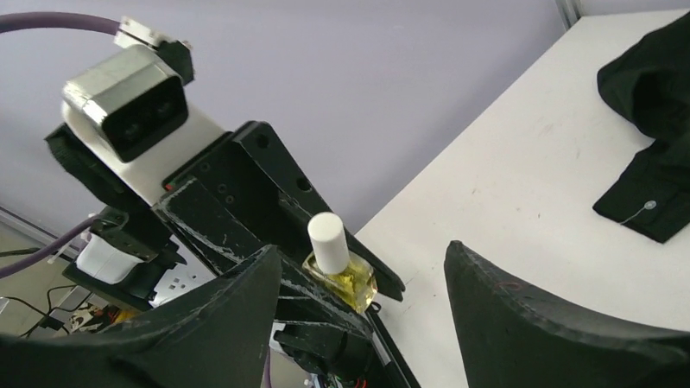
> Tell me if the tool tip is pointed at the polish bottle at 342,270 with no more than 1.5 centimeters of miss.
no
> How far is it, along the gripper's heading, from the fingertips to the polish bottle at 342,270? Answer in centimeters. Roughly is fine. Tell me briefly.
1 centimeter more.
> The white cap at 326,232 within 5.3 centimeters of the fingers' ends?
yes
